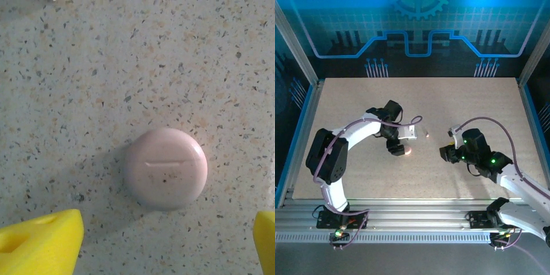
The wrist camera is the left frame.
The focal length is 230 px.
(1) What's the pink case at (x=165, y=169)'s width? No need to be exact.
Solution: 2 in
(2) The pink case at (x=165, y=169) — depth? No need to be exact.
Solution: 5 in
